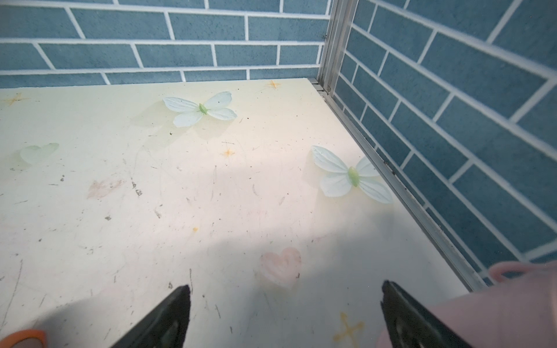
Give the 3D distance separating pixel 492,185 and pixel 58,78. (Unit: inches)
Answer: 25.1
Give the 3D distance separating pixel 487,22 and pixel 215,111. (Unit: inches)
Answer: 13.5
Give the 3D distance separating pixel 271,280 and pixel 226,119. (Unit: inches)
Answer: 8.9
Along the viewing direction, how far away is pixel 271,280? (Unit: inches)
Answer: 6.4
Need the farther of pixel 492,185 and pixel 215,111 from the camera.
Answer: pixel 215,111
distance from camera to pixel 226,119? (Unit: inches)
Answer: 11.8
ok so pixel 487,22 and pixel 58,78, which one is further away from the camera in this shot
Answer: pixel 58,78
